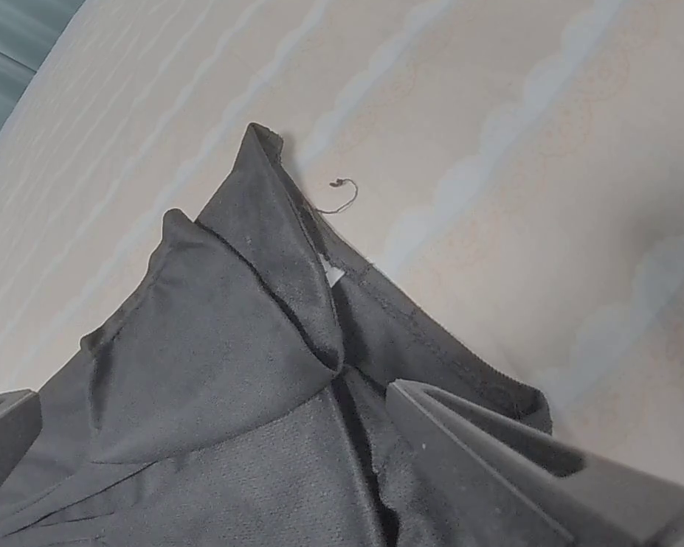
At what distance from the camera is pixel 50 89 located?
0.598 m

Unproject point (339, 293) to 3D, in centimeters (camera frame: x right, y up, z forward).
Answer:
(-0.1, -0.8, 16.8)

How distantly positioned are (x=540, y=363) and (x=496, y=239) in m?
0.045

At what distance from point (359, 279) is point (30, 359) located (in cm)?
35.3

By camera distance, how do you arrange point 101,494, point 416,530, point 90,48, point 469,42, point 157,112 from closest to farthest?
point 416,530, point 469,42, point 101,494, point 157,112, point 90,48

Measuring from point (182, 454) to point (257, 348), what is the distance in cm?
7.1

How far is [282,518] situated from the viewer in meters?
0.140

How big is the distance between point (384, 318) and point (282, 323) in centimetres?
4.2

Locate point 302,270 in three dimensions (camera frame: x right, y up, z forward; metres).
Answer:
(-0.016, 0.001, 0.166)

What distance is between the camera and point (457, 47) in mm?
168

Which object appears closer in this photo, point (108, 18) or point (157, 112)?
point (157, 112)

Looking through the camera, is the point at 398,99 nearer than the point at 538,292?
No

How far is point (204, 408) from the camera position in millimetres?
172

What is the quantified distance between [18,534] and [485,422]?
1.253 ft

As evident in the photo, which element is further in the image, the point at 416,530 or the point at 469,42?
the point at 469,42

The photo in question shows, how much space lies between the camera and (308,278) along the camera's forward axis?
0.165 m

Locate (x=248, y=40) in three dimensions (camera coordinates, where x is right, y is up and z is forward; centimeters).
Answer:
(-6.1, 17.5, 25.0)

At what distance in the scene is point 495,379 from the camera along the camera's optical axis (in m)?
0.133

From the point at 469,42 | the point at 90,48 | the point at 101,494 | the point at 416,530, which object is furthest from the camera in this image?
the point at 90,48

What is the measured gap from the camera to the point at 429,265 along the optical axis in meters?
0.156

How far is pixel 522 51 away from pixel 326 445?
0.177m

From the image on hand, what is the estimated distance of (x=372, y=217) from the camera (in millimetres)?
173

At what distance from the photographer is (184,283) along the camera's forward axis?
0.679 ft
